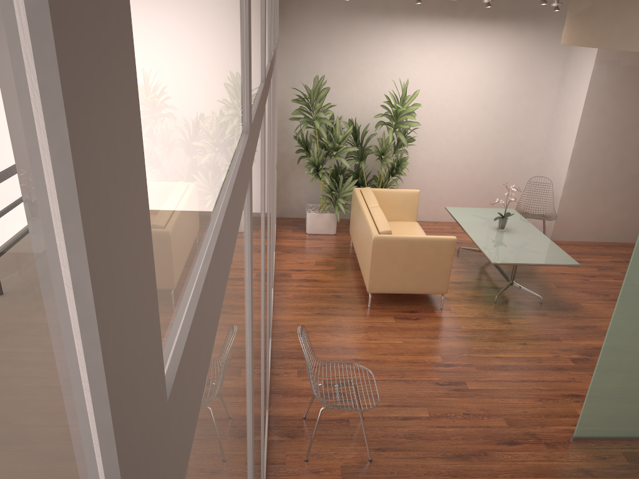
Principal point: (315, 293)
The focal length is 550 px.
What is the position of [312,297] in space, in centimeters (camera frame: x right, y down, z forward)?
(-3, 5, 598)

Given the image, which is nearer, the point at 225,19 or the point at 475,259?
the point at 225,19

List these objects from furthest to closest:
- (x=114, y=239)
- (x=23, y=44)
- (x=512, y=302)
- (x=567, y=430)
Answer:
(x=512, y=302)
(x=567, y=430)
(x=114, y=239)
(x=23, y=44)

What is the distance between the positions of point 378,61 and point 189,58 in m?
7.62

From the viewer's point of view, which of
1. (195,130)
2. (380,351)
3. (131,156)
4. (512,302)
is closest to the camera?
(131,156)

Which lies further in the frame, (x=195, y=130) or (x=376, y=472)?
(x=376, y=472)

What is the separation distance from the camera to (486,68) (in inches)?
296

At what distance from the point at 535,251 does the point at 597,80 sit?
2.74 m

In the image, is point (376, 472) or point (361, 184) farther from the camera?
point (361, 184)

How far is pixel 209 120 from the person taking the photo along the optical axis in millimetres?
589

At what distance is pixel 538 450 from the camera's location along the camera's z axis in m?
3.97

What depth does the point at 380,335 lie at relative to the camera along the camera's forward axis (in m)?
5.33

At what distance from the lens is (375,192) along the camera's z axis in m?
7.05

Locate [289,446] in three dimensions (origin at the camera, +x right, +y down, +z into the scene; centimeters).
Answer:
(-19, 109, 389)

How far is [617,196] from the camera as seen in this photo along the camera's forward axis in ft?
25.3

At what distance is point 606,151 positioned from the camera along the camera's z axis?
292 inches

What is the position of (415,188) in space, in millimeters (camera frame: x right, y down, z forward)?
(1504, -1571, 8241)

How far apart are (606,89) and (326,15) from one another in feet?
12.2

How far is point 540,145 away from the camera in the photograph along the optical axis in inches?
317

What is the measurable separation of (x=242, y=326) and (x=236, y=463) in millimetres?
276

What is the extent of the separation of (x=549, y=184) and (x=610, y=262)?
4.77ft

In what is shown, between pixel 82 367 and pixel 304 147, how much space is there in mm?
7447

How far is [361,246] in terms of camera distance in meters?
6.23
